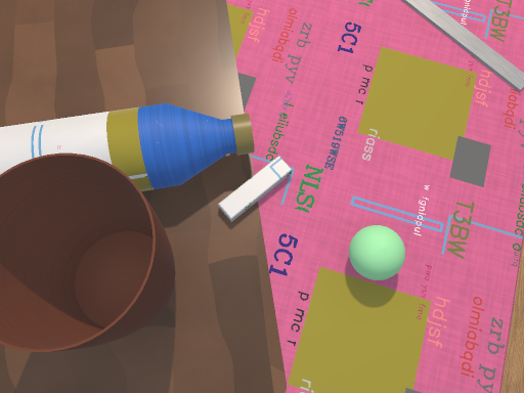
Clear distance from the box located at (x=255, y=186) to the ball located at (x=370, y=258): 70 mm
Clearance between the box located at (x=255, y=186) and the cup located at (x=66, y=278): 49 mm
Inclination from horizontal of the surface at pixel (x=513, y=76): 2°
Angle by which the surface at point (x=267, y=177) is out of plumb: 90°
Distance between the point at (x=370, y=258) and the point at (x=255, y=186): 103 mm
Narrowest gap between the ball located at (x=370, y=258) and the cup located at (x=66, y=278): 124 mm
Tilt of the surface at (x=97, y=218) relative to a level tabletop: 82°
